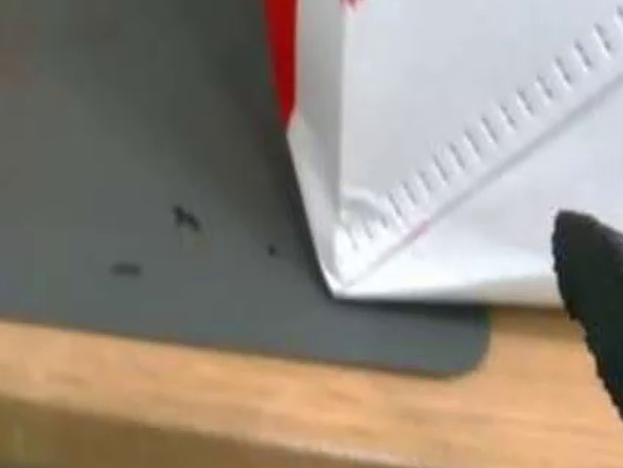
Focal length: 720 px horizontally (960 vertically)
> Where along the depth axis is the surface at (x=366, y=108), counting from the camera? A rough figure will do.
0.20 m
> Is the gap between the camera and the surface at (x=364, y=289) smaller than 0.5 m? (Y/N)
Y
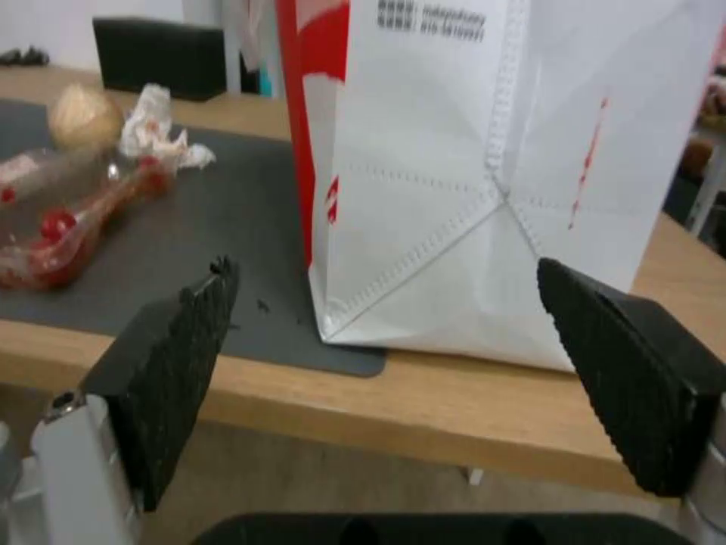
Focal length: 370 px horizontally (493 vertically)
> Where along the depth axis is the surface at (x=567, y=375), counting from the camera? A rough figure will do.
0.27 m
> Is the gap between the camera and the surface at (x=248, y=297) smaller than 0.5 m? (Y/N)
Y
